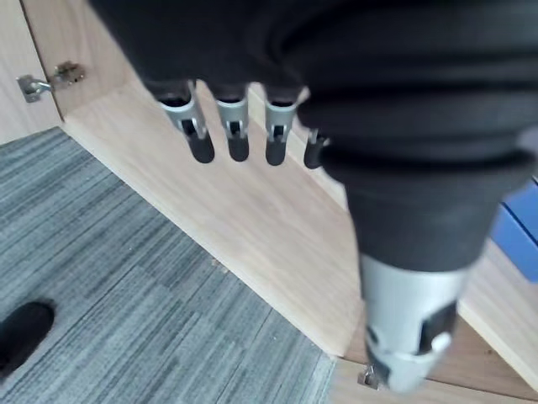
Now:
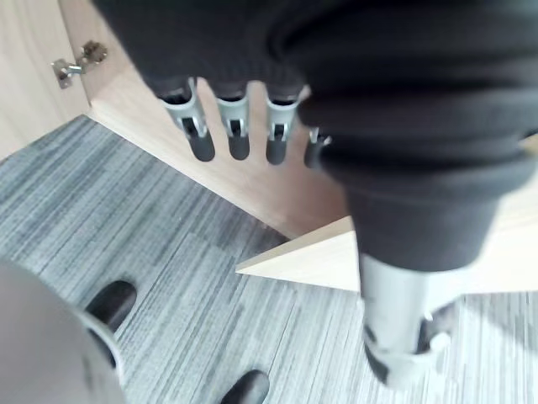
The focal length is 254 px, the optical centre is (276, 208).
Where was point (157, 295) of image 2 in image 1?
[80, 332]
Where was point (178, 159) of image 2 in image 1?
[143, 186]
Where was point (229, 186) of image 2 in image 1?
[192, 223]
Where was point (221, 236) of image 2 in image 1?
[172, 274]
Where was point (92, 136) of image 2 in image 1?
[60, 150]
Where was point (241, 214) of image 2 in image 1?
[202, 253]
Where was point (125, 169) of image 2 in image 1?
[86, 188]
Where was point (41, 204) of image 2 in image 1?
out of view
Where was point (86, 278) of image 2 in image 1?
[7, 299]
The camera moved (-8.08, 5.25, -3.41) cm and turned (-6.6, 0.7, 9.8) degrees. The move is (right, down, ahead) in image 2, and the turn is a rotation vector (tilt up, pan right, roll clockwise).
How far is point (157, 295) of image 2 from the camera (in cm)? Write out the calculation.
Match in image 1: (80, 332)
Lens distortion: small
Without the rotation = (80, 332) rotated by (6.6, -0.7, -9.8) degrees = (106, 328)
Disparity in x = 106 - 157 = -51 px
Pixels from centre = 106 - 276 = -170 px
Depth = (focal length × move right - pixels from centre × move ahead) / disparity = (254 × (-8.08) - (-170) × (-3.41)) / (-51) = (-2052.32 - 579.7) / (-51) = -2632.02 / (-51) = 51.6 cm
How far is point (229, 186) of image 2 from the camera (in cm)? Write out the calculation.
Match in image 1: (192, 223)
Lens distortion: small
Without the rotation = (192, 223) rotated by (6.6, -0.7, -9.8) degrees = (190, 208)
Disparity in x = 190 - 229 = -39 px
Pixels from centre = 190 - 276 = -86 px
Depth = (focal length × move right - pixels from centre × move ahead) / disparity = (254 × (-8.08) - (-86) × (-3.41)) / (-39) = (-2052.32 - 293.26) / (-39) = -2345.58 / (-39) = 60.1 cm
